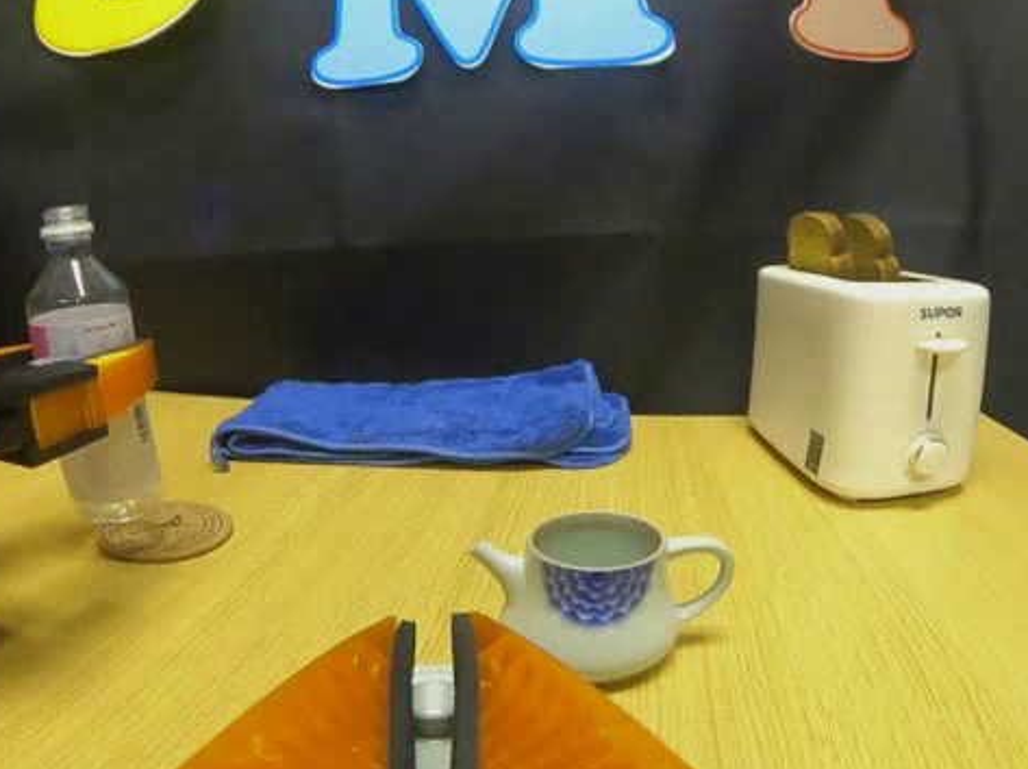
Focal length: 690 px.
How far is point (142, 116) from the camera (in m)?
0.67
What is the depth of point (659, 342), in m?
0.62
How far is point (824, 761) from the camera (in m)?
0.17
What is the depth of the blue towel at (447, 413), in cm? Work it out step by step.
Real size ≈ 34.1 cm
Edge pixels: (233, 415), (628, 413)
Apparent size = √((628 - 233)² + (415 - 413)²) = 395 px
Depth = focal length · real size / apparent size = 690 · 34.1 / 395 = 59.6 cm
